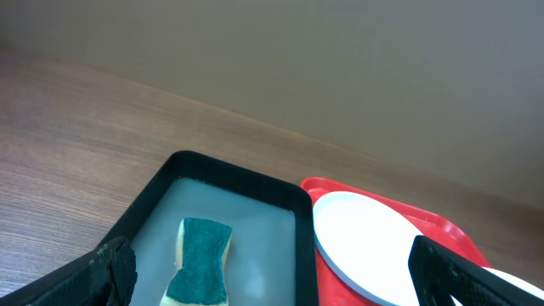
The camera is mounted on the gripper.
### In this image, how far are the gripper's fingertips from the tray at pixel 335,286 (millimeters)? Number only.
245

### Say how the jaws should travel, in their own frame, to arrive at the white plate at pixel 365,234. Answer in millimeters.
right 135, down 206 and forward 234

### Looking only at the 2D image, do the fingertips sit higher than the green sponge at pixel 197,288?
yep

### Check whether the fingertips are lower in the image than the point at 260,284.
nope

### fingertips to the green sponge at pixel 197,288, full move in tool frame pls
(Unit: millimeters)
left 60, down 123 and forward 80

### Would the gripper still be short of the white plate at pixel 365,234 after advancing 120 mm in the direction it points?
yep

